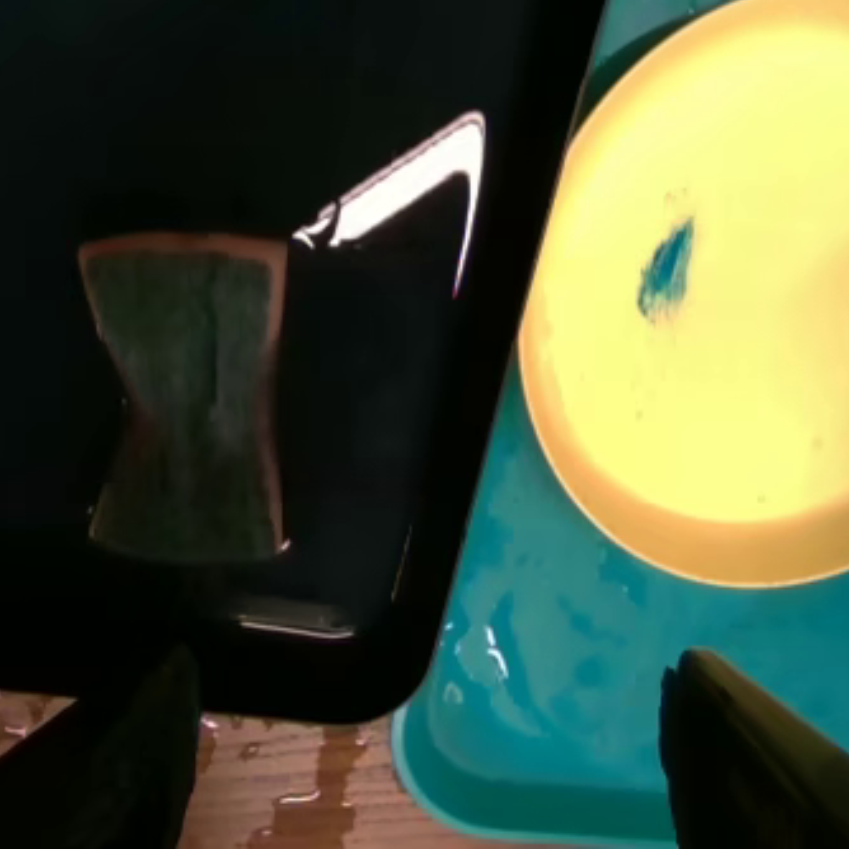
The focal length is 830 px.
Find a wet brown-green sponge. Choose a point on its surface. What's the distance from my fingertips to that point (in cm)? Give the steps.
Where the fingertips would meet: at (428, 685), depth ≈ 9.5 cm
Wet brown-green sponge: at (186, 291), depth ≈ 21.5 cm
Forward = object depth − fingertip depth = 21.5 − 9.5 = 12.0 cm
Right of the fingertips ≈ -6.4 cm
Down from the fingertips ≈ -6.0 cm
Total distance = √(forward² + right² + down²) = √(12.0² + (-6.4)² + (-6.0)²) = 14.9 cm
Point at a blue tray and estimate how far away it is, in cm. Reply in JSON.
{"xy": [524, 730], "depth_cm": 30.3}
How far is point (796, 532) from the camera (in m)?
0.289
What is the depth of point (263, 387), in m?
0.232
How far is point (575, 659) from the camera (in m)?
0.299
